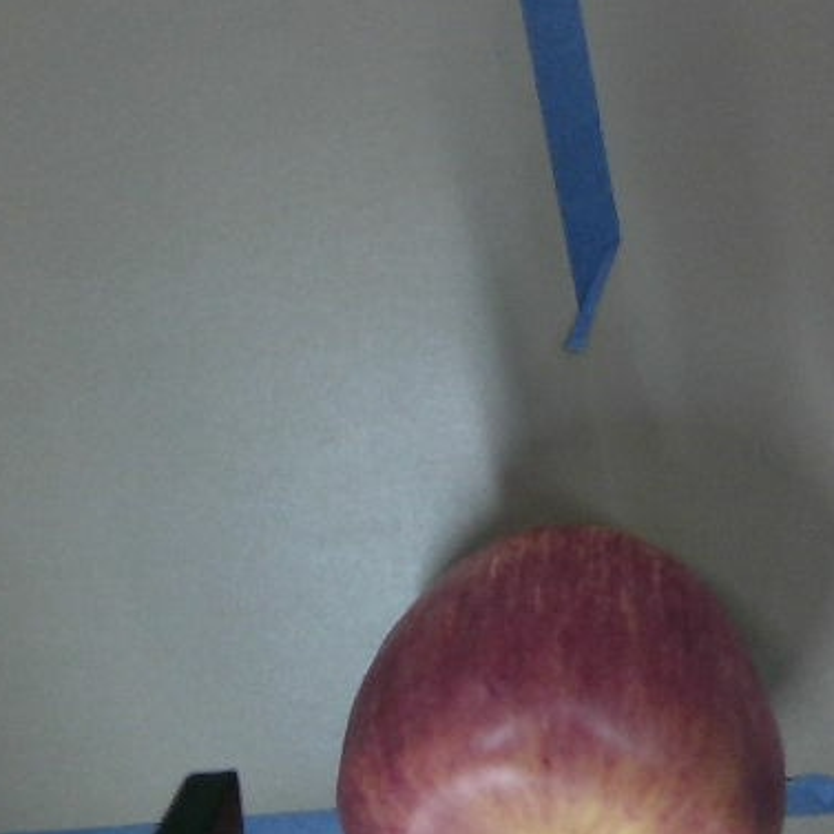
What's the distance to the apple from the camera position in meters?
Its depth is about 0.16 m.
